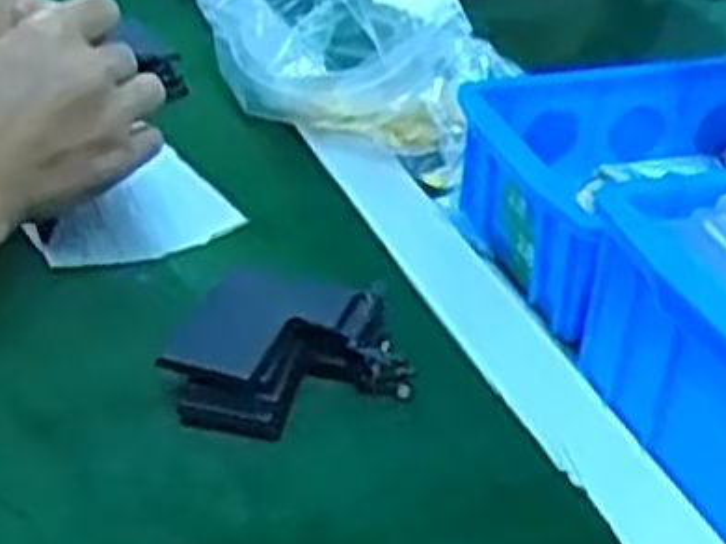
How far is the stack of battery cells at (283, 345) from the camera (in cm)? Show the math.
Opposite edges: (156, 360), (408, 361)
Real size ~ 9.7 cm
Size in pixels = sqrt((408 - 156)**2 + (361 - 360)**2) = 252 px
Focal length ~ 1330 px
Distance from the camera = focal length * real size / size in pixels = 1330 * 9.7 / 252 = 51.2 cm
